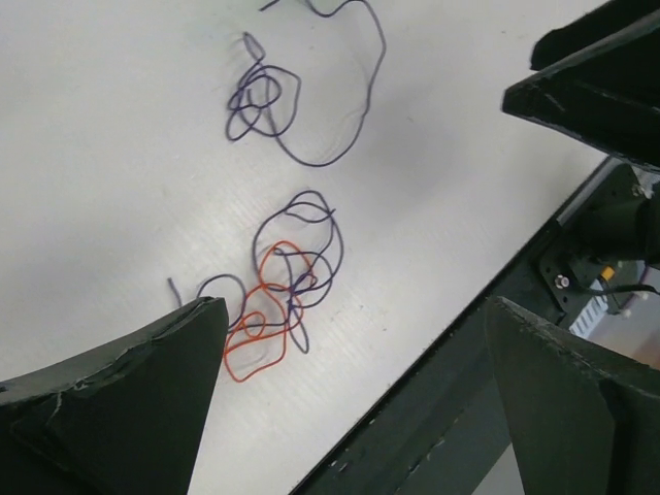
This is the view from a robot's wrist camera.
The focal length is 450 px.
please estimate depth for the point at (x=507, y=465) roughly 16.4 inches
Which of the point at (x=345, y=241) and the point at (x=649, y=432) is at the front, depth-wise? the point at (x=649, y=432)
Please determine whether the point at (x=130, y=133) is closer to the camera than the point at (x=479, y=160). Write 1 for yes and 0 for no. 1
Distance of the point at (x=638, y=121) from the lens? roughly 7.4 inches
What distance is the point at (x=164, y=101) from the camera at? roughly 12.3 inches
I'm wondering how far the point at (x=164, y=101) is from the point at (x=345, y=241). roughly 6.5 inches
